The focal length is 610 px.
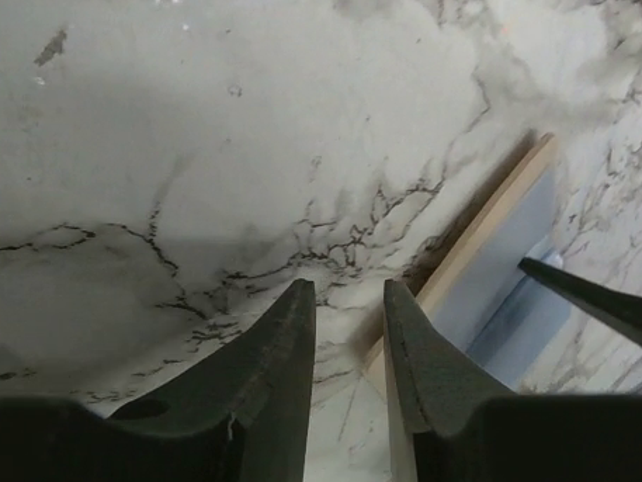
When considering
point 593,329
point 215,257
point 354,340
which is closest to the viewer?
point 215,257

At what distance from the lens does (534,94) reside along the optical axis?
7.79 inches

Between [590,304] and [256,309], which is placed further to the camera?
[590,304]

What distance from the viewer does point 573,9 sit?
188 millimetres

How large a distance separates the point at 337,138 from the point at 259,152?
0.023 meters

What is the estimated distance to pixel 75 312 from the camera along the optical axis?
0.398 ft

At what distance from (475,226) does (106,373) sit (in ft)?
0.410

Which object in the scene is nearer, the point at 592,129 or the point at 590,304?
the point at 590,304

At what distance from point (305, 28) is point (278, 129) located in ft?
0.072

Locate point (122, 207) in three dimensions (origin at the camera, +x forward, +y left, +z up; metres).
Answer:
(0.117, 0.036, 0.006)

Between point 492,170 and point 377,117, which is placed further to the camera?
point 492,170

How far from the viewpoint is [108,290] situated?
12.4 centimetres

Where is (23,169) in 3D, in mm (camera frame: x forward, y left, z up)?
(101, 47, 12)

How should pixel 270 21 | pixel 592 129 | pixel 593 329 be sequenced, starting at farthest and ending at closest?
pixel 593 329, pixel 592 129, pixel 270 21

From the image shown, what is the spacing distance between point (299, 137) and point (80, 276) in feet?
0.175

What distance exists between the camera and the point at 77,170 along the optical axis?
0.107 metres

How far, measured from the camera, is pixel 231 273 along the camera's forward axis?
0.472 feet

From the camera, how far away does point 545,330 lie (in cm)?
31.0

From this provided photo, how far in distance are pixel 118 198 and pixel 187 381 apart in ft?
0.140

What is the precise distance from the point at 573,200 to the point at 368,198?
0.145 metres

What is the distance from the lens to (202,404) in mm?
77

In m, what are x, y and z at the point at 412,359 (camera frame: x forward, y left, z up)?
(0.093, -0.014, -0.018)

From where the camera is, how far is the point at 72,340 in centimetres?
12.4
